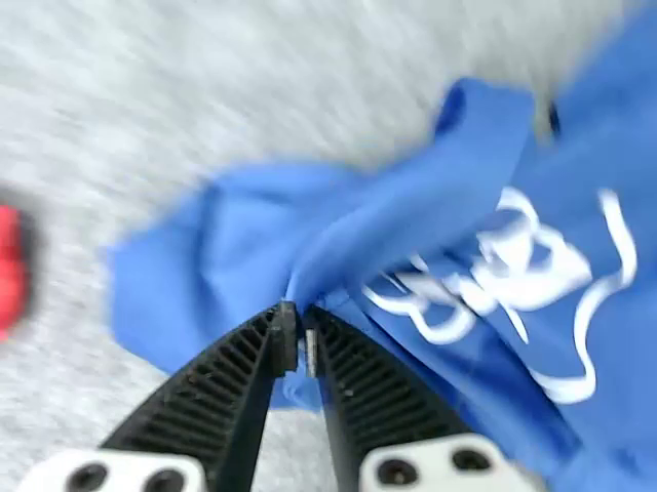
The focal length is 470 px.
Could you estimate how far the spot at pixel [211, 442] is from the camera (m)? 0.080 metres
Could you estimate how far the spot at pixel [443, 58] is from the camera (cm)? 15.4 centimetres
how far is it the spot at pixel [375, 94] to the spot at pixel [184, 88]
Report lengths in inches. 2.6 inches
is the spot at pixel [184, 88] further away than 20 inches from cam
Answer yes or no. no
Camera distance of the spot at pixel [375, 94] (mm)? 157 millimetres
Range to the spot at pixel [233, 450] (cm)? 8.2 centimetres
